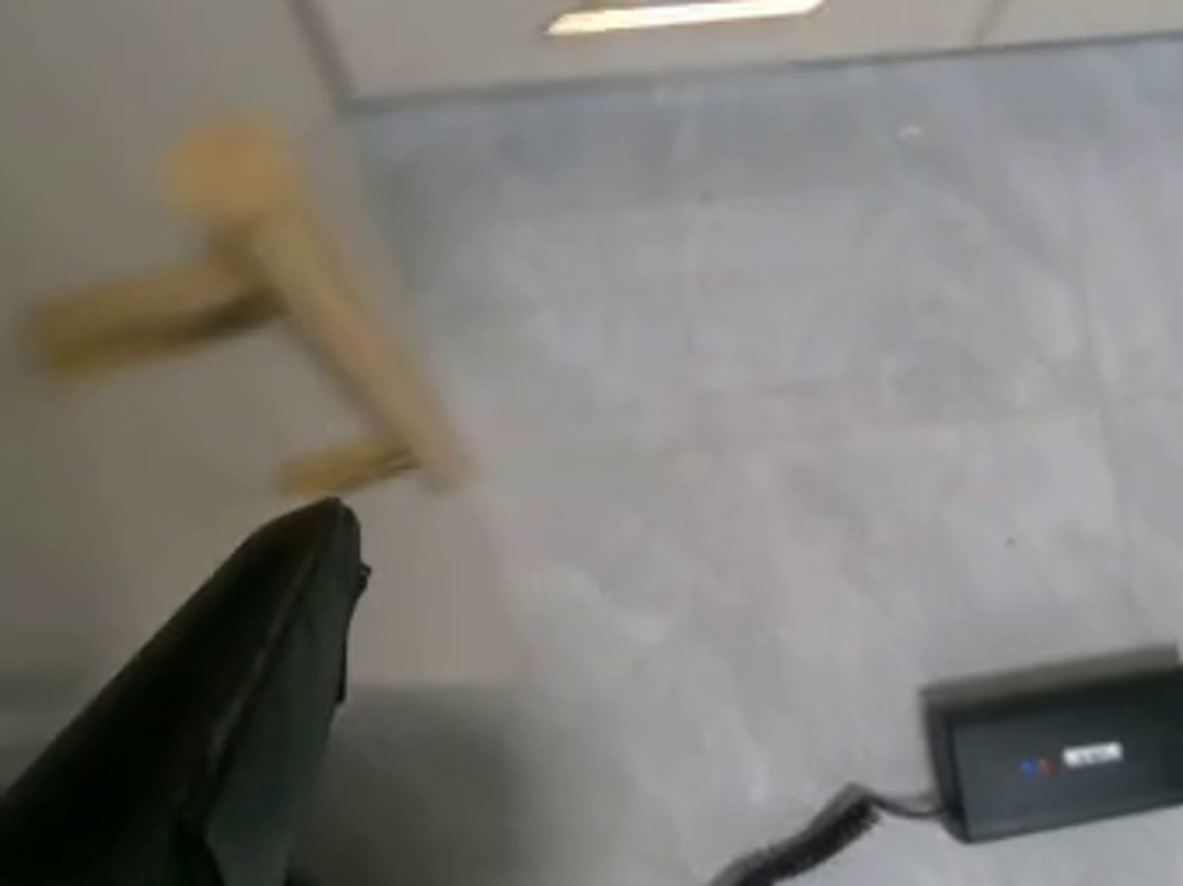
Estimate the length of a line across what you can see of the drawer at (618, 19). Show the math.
Actual span ≈ 41.2 cm
Edges: (323, 19), (981, 19)
Span in pixels = 981 - 323 = 658 px
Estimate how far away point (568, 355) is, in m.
0.82
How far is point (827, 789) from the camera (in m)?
0.84
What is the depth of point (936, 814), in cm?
84.6
